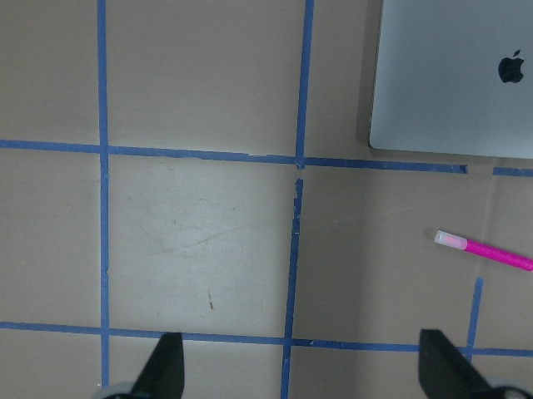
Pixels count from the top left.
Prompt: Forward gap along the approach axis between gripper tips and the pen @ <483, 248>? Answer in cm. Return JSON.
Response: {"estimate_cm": 31.7}

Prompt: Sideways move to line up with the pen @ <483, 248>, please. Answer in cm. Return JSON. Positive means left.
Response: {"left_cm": -25.1}

